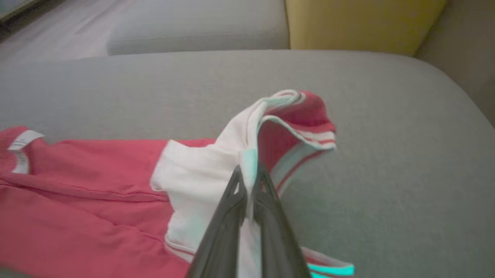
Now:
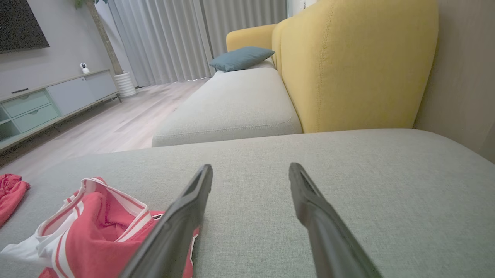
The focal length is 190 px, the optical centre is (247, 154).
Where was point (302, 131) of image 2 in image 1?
[288, 47]
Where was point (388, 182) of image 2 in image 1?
[357, 121]
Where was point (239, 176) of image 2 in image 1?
[191, 101]
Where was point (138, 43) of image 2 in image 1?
out of view
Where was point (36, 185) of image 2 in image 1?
out of view
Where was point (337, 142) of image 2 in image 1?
[318, 65]
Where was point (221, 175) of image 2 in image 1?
[170, 99]
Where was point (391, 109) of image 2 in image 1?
[396, 28]
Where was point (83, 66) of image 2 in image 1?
out of view
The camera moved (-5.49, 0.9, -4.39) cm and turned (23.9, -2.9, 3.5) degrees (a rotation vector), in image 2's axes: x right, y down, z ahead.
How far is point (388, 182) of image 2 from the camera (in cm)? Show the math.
In image 1: (357, 121)
Lens distortion: small
Without the rotation = (357, 121) rotated by (-23.9, 2.9, -3.5) degrees = (371, 194)
Disparity in x = 371 - 388 = -17 px
Pixels from centre = 371 - 247 = 124 px
Depth = (focal length * move right - pixels from centre * move ahead) / disparity = (190 * (-5.49) - 124 * (-4.39)) / (-17) = (-1043.1 - (-544.36)) / (-17) = -498.74 / (-17) = 29.3 cm
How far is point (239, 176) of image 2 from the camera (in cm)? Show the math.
In image 1: (191, 101)
Lens distortion: small
Without the rotation = (191, 101) rotated by (-23.9, 2.9, -3.5) degrees = (202, 185)
Disparity in x = 202 - 239 = -37 px
Pixels from centre = 202 - 247 = -45 px
Depth = (focal length * move right - pixels from centre * move ahead) / disparity = (190 * (-5.49) - (-45) * (-4.39)) / (-37) = (-1043.1 - 197.55) / (-37) = -1240.65 / (-37) = 33.5 cm
